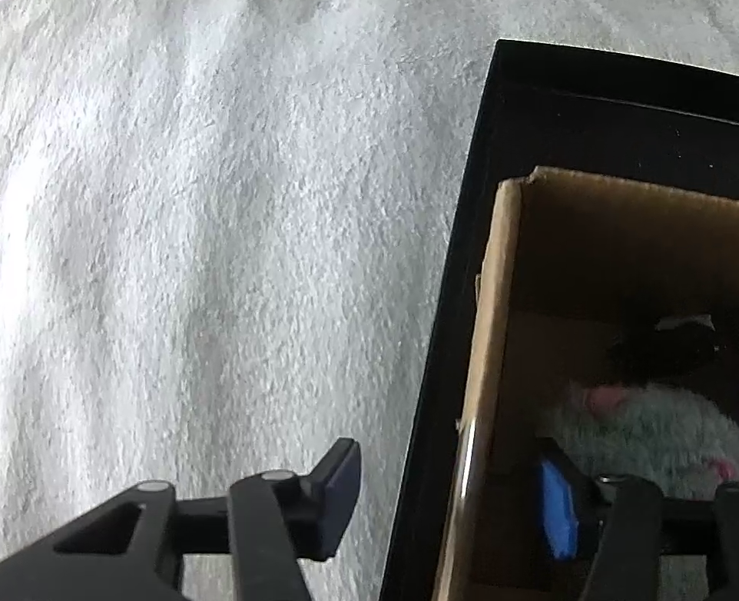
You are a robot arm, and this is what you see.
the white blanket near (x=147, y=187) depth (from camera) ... 30.1 centimetres
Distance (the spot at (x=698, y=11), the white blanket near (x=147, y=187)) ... 34.5 centimetres
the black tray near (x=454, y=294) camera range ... 20.9 centimetres
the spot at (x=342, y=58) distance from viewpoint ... 30.6 centimetres
